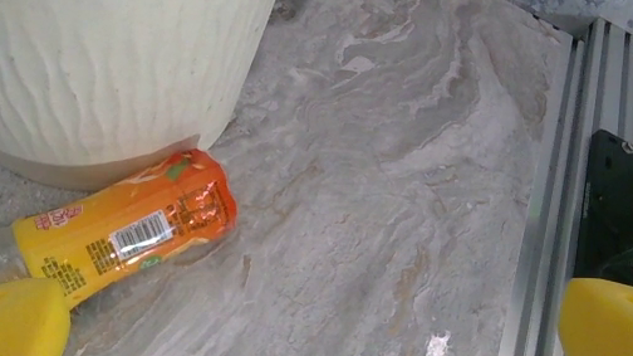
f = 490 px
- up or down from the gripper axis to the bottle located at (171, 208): down
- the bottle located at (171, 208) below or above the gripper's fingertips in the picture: above
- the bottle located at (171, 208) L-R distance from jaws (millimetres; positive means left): 86
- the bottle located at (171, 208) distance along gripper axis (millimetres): 181
